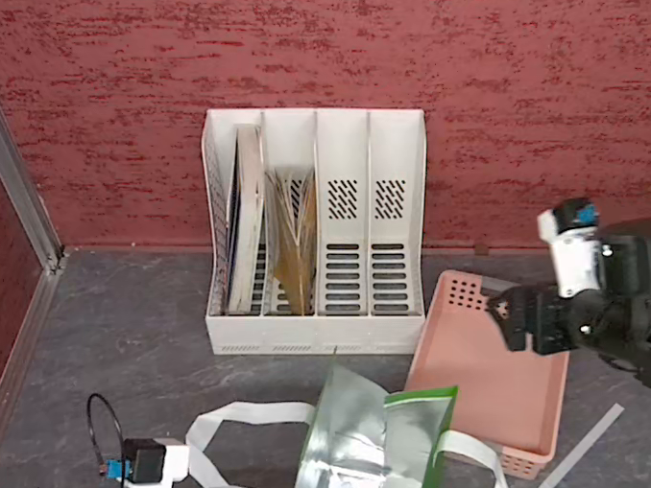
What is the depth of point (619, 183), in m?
1.161
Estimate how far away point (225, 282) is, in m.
1.094
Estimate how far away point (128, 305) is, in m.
1.164
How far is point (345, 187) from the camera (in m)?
1.161
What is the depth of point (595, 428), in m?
1.011
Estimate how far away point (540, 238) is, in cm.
69.7
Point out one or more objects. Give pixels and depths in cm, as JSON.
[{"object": "white magazine file organizer", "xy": [320, 244], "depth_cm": 122.1}, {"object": "books in file organizer", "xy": [260, 202], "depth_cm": 95.6}]
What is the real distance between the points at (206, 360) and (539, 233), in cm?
58.2
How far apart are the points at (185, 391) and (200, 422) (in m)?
0.328
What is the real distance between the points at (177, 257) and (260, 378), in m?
0.307
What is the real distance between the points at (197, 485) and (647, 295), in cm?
45.6
